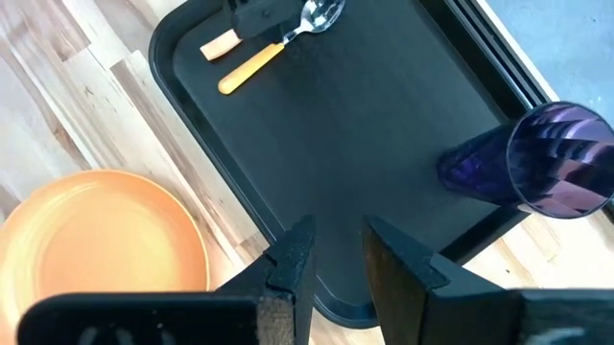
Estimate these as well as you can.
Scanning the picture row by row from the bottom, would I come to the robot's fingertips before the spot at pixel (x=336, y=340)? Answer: No
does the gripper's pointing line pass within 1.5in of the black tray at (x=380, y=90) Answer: No
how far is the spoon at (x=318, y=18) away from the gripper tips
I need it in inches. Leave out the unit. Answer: 14.0
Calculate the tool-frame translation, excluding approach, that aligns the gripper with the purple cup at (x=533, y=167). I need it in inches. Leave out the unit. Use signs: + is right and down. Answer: (7.3, 1.4)
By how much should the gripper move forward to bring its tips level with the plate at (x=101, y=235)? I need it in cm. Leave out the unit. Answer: 23.1
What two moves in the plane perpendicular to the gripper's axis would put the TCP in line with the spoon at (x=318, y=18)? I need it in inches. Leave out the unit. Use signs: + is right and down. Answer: (-0.1, -4.0)
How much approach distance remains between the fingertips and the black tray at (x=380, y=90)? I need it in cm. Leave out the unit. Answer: 31.5
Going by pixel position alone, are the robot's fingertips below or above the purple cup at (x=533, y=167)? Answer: Below
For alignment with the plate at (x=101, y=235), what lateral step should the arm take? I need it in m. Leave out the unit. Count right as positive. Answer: -0.272
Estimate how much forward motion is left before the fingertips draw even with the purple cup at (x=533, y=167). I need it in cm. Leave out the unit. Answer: 16.2
